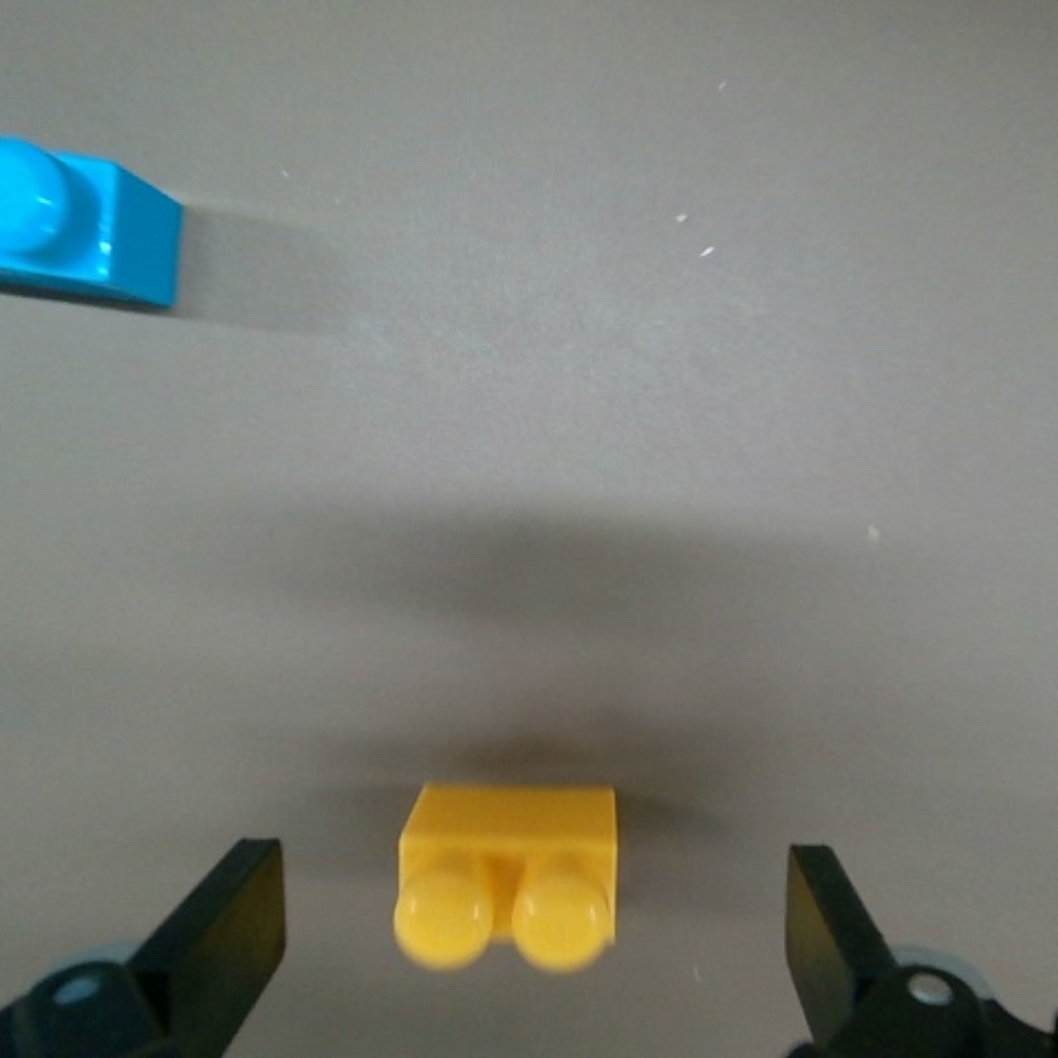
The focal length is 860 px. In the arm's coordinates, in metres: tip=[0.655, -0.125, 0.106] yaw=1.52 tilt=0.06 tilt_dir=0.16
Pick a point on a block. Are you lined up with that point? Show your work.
Block: at (510, 851)
Spot straight below the gripper: (557, 679)
Offset right in the image ≈ -0.014 m
Offset up in the image ≈ -0.042 m
Image right, in the arm's axes = (cos(yaw), sin(yaw)) = (cos(1.52), sin(1.52)) = (0.051, 0.999)
Image up, in the arm's axes = (-sin(yaw), cos(yaw)) = (-0.999, 0.051)
Move = offset right * image right + offset up * image up = -0.014 * (0.051, 0.999) + (-0.042) * (-0.999, 0.051) = (0.041, -0.016) m
Target = tip + move = (0.655, -0.125) + (0.041, -0.016) = (0.696, -0.141) m
Length of the move = sqrt(0.041^2 + (-0.016)^2) = 0.044 m
Lined up (within 0.02 m)? 0.044 >= 0.02, so no
